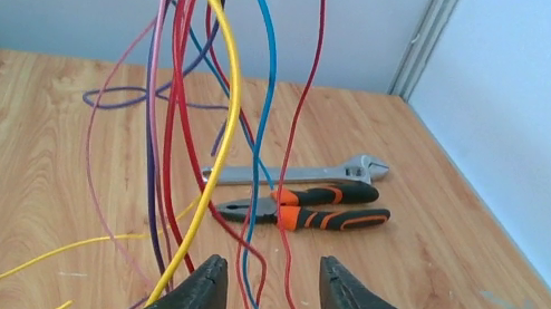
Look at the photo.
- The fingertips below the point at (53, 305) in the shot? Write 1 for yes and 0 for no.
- 0
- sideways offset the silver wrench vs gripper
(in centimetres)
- Right: 12.1 centimeters
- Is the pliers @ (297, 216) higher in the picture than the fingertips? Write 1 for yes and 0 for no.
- 1
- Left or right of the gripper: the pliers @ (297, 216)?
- Right
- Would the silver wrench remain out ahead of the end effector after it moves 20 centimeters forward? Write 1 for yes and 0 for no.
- 1
